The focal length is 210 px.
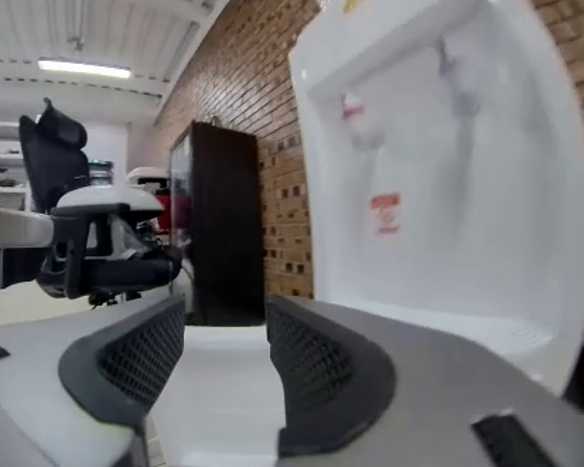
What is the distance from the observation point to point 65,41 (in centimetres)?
90.0

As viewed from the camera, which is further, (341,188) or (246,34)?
(246,34)

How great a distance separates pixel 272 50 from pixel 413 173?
121.9 centimetres

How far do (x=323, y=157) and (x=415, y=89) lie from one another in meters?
0.14

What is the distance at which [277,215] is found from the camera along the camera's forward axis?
1.10 m

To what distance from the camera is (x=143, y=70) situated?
6.494ft

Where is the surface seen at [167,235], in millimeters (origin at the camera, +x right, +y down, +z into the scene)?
(-715, 37, 1113)

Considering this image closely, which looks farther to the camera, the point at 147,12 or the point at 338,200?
the point at 147,12

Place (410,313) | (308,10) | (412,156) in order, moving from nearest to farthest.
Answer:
(412,156) < (410,313) < (308,10)

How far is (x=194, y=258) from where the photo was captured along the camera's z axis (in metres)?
0.85

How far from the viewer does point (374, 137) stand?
0.735 ft

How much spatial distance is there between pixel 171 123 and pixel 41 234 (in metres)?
2.84

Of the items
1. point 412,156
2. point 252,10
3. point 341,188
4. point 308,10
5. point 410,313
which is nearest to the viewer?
point 412,156

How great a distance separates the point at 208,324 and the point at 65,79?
152.14 inches

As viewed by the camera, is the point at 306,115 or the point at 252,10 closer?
the point at 306,115

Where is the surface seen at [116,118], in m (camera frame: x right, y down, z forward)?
(-2.887, -1.868, 2.407)

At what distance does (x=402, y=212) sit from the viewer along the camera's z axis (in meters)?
0.24

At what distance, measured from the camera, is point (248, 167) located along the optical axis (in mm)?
1061

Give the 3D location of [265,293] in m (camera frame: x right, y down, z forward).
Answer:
(-0.137, 0.329, 1.177)

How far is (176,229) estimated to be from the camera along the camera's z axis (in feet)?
3.32

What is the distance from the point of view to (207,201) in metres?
0.89

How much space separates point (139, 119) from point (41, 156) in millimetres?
3209

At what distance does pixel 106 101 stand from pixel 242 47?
9.238 ft
